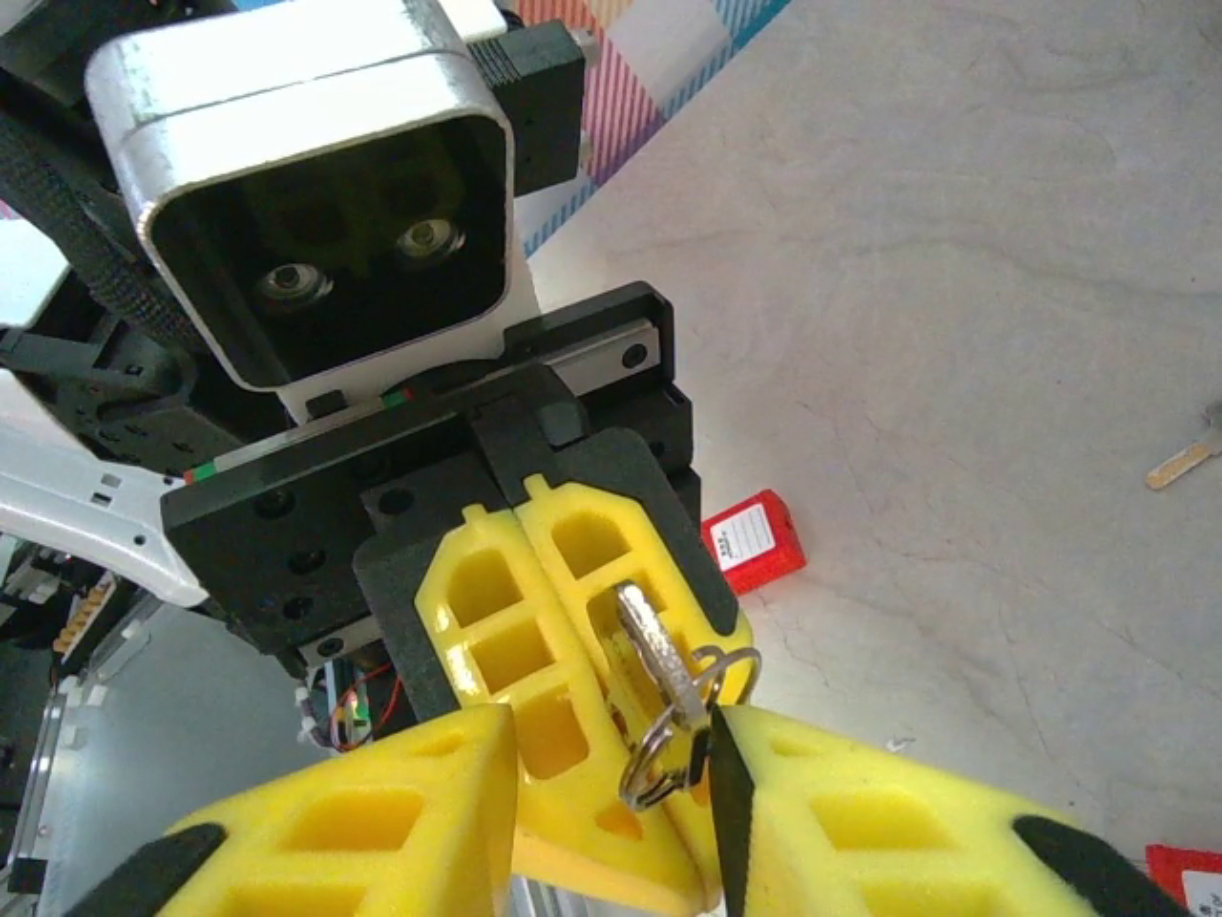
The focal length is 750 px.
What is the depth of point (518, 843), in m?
0.101
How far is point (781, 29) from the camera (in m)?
0.600
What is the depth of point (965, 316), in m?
0.374
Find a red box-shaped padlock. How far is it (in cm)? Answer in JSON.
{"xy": [753, 543], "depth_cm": 36.2}
